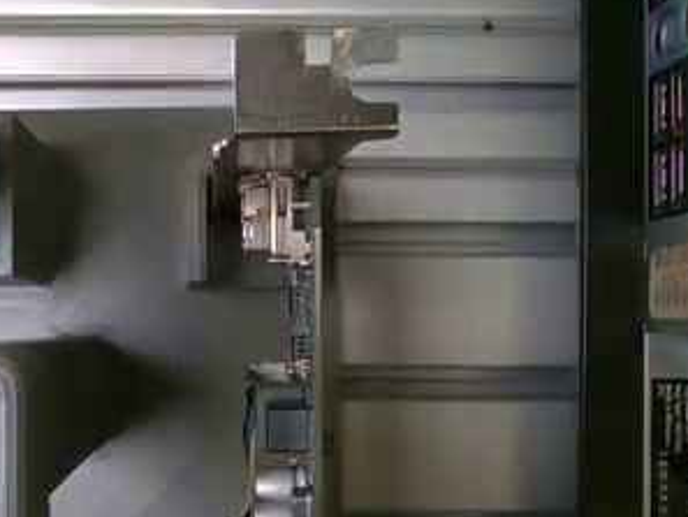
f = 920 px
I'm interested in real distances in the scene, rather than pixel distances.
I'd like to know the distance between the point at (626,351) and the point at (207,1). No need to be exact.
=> around 15 centimeters
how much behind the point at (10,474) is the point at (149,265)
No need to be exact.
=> around 14 centimeters
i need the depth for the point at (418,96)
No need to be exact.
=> around 26 centimeters
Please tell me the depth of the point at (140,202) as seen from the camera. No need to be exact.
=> around 24 centimeters
